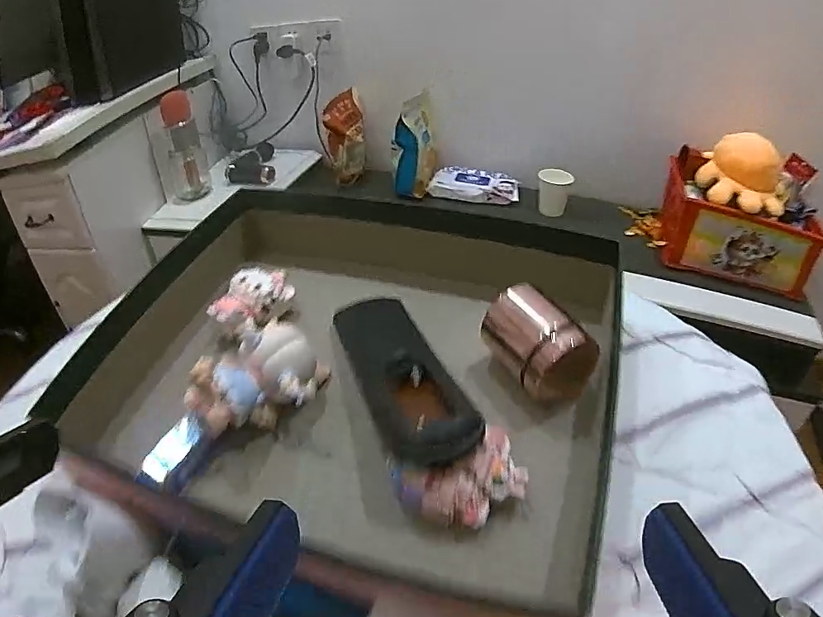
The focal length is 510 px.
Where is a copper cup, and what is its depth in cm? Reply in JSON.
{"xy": [549, 351], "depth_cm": 25.6}
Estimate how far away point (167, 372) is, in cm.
28.4
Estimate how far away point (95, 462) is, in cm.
18.2
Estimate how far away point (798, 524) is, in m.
0.23
